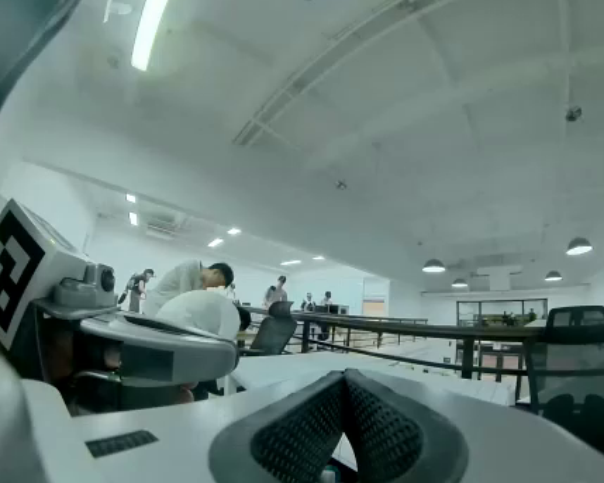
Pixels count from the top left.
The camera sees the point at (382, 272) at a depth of 4931 mm.
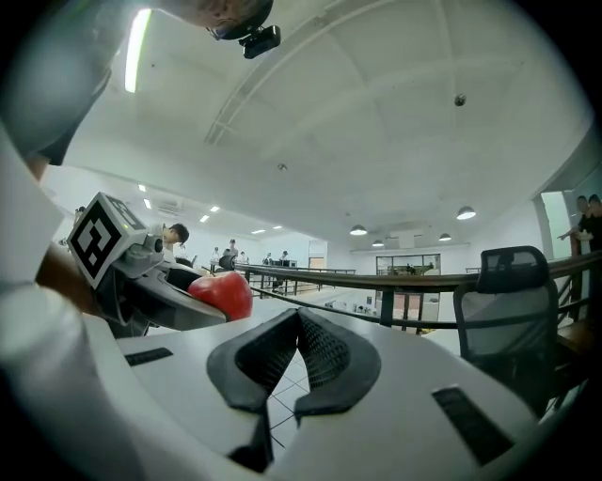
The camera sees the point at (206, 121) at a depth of 1878 mm.
